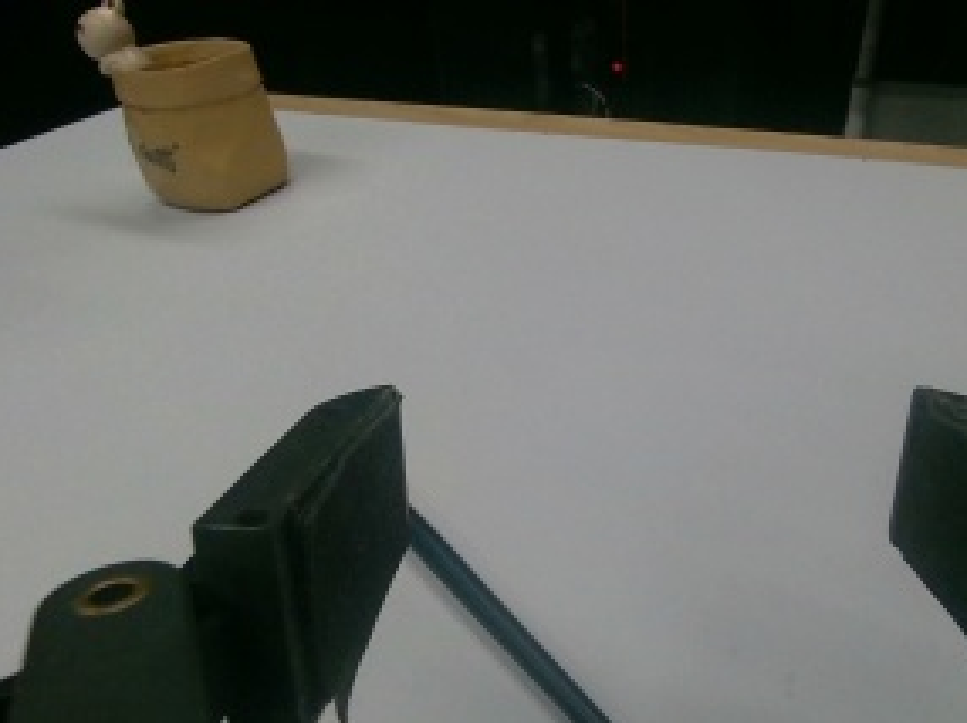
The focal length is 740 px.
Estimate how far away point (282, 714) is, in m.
0.071
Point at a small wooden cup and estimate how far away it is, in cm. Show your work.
Location: (207, 143)
Endpoints: (132, 147), (267, 102)
Apparent span = sqrt((267 - 132)^2 + (147 - 102)^2) = 142 px
Physical span ≈ 7.6 cm
Distance from the camera = focal length * physical span / apparent span = 740 * 7.6 / 142 = 39.6 cm
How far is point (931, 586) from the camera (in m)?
0.093
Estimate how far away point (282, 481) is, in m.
0.074
